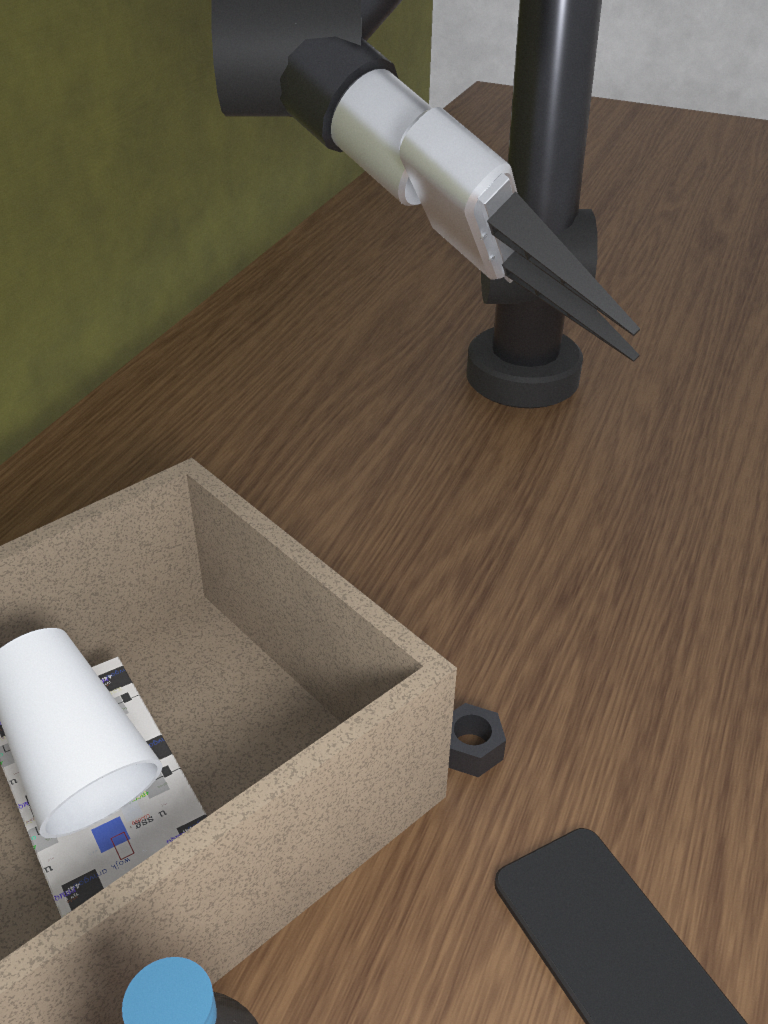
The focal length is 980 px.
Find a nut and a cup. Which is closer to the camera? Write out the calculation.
Nut: pixel (482, 728), depth ≈ 64.5 cm
Cup: pixel (68, 735), depth ≈ 50.8 cm
Compare the depths: 50.8 < 64.5
Closer: cup
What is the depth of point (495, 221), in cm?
56.5
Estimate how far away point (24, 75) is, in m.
0.913
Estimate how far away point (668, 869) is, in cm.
57.8
